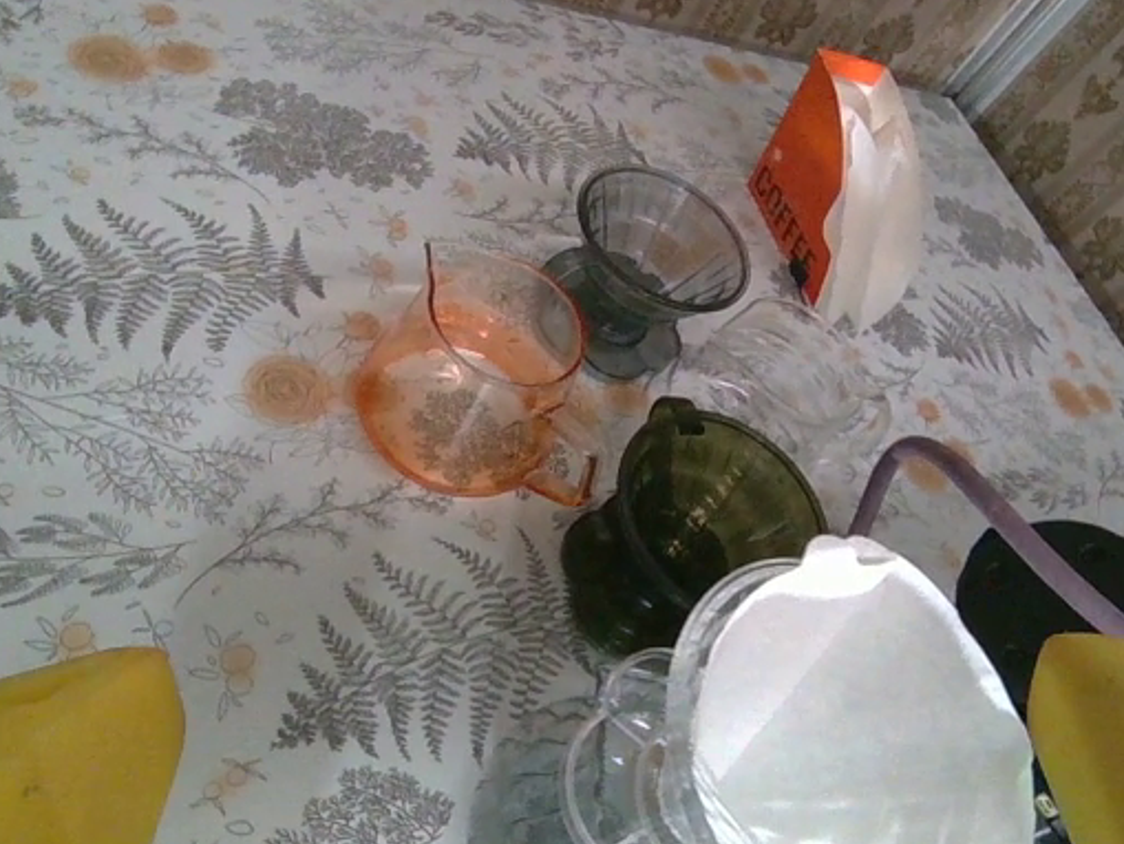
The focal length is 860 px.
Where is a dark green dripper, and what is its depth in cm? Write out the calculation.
Location: (709, 498)
Edge pixels: (579, 628), (767, 441)
Apparent size = √((767 − 579)² + (628 − 441)²) = 265 px
Actual size ≈ 12.5 cm
Depth = focal length × actual size / apparent size = 860 × 12.5 / 265 = 40.6 cm
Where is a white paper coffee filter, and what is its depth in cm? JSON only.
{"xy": [862, 750], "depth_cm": 22.8}
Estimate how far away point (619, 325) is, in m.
0.504
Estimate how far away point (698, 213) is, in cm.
50.7
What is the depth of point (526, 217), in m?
0.557
